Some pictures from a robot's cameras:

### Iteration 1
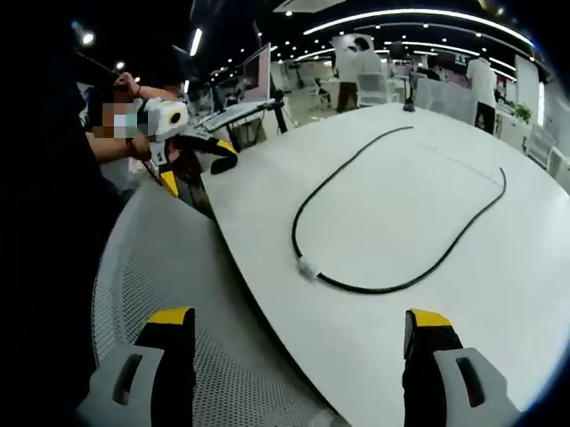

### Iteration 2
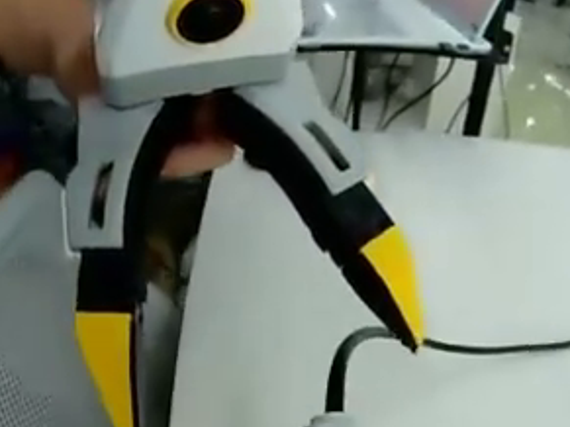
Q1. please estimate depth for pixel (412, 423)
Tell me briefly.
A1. Somewhere near 26 cm.

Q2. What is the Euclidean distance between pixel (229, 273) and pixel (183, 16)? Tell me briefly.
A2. Straight line: 29 cm.

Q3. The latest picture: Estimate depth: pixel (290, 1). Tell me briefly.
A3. Roughly 13 cm from the viewpoint.

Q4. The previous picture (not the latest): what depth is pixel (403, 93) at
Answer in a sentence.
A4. Its depth is about 197 cm.

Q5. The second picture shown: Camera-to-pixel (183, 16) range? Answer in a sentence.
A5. Pixel (183, 16) sits about 12 cm away.

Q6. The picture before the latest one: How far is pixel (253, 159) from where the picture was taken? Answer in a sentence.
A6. Pixel (253, 159) sits about 57 cm away.

